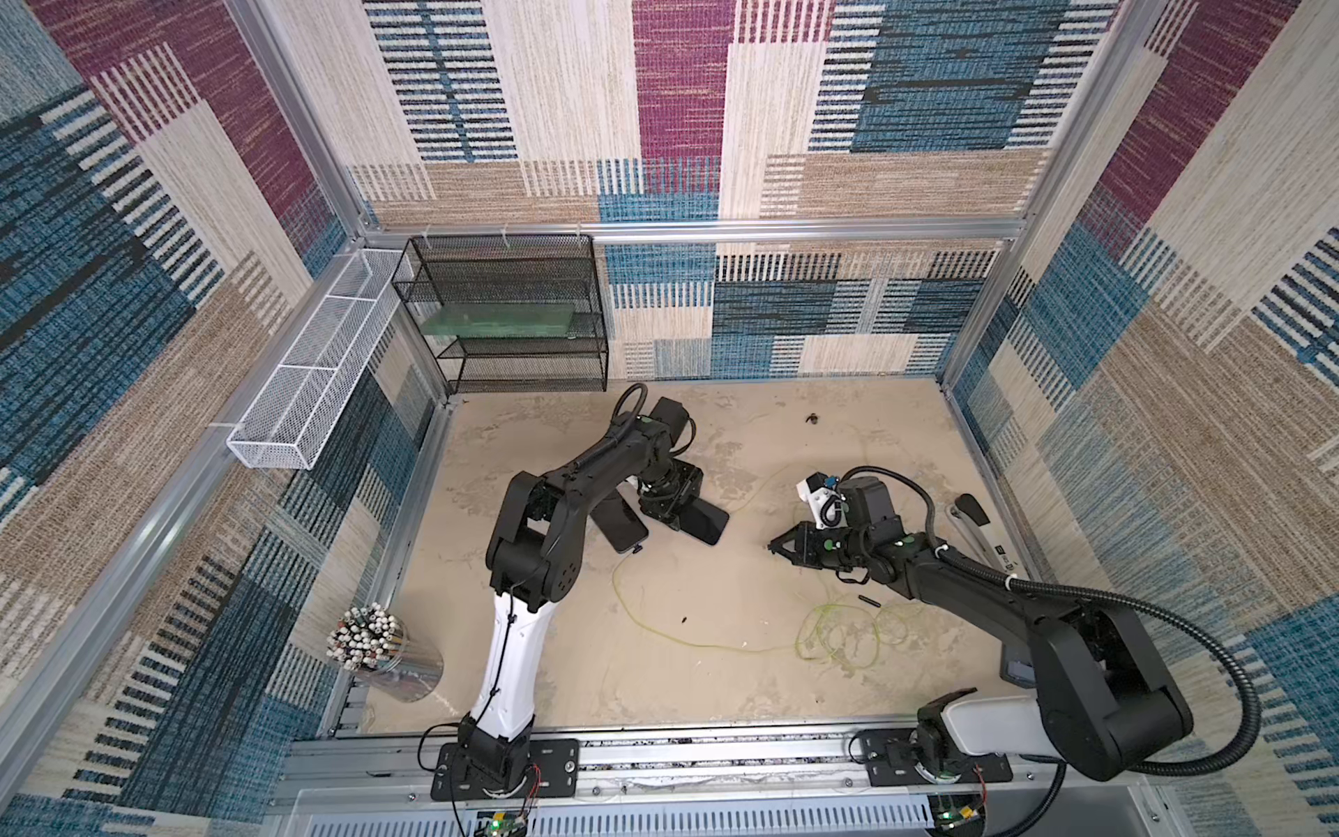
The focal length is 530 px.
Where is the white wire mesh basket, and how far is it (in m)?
(294, 409), 0.731 m
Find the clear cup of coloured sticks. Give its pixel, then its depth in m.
(370, 641), 0.684 m
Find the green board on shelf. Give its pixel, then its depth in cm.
(439, 320), 104.8 cm
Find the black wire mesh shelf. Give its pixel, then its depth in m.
(508, 313), 1.078 m
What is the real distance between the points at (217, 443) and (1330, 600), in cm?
122.9
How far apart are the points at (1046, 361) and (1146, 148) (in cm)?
34.1
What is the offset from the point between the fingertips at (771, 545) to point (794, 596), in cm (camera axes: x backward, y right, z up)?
-3.1, 4.6, -9.4
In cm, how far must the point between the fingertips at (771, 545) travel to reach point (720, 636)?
17.1
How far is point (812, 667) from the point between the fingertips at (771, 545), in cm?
19.7
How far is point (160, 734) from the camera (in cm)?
57.8
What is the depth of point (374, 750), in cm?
78.6
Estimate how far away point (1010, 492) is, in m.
1.056
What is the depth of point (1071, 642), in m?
0.443
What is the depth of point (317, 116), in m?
0.811
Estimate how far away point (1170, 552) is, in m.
0.715
